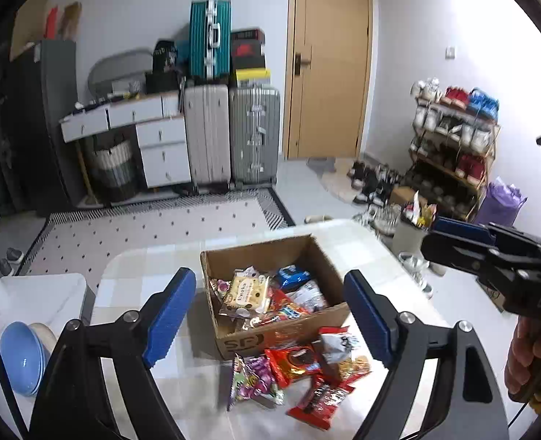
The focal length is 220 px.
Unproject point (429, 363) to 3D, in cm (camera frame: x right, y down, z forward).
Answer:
(30.1, 27.6, 27.7)

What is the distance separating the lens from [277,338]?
0.29m

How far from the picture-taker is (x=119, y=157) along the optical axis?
131.0cm

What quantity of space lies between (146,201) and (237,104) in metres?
1.02

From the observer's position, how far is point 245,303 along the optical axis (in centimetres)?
33.4

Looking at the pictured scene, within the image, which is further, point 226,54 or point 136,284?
point 226,54

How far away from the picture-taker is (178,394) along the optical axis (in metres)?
0.24

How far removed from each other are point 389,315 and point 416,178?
2.03m

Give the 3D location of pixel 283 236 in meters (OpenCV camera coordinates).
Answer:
(0.034, 0.042, 0.577)

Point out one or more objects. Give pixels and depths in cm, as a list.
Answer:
- pale cookie pack (244,291): 35.5 cm
- table (137,278): 42.3 cm
- blue packet (292,274): 42.6 cm

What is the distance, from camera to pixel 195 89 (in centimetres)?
121.6

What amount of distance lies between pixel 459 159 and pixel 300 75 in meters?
1.64

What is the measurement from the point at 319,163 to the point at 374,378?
2.26m

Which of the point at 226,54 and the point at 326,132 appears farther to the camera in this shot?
the point at 326,132

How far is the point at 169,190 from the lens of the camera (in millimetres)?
1672

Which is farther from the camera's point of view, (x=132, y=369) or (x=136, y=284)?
(x=136, y=284)

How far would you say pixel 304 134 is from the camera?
2253mm

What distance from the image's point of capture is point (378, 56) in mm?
1932
